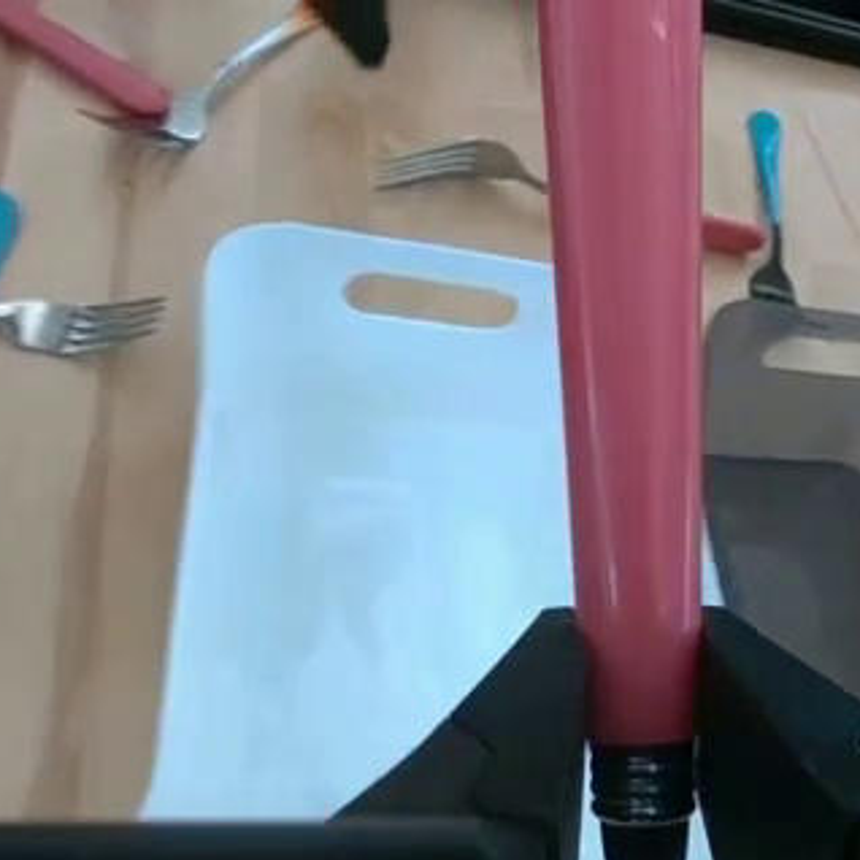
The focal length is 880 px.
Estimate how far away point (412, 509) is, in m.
0.307
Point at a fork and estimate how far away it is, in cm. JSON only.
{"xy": [626, 352], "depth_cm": 9.0}
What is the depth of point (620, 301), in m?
0.089
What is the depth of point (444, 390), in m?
0.315
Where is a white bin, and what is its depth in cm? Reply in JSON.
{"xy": [363, 542], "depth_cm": 29.4}
